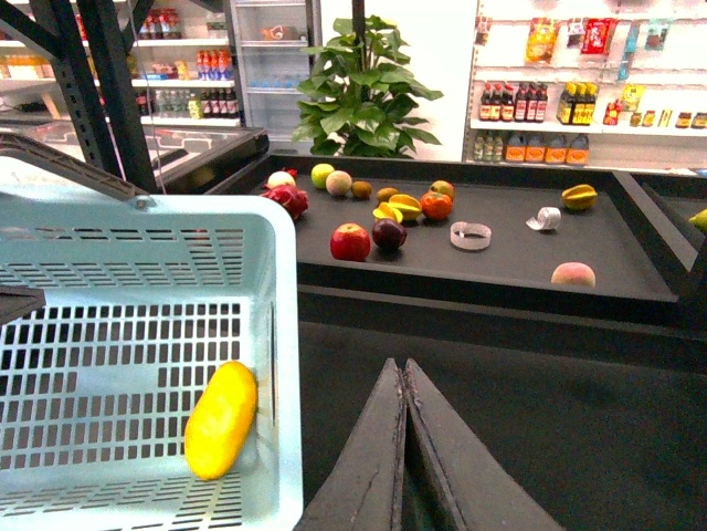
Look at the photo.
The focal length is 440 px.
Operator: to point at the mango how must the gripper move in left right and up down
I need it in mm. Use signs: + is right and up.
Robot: [-146, -292]
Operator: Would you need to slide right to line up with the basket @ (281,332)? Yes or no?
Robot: No.
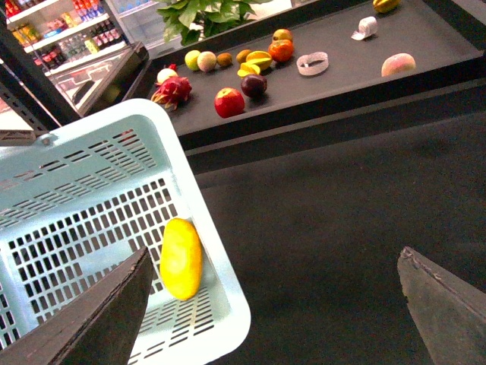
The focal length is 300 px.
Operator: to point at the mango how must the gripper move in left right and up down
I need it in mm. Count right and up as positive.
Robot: [-98, -239]
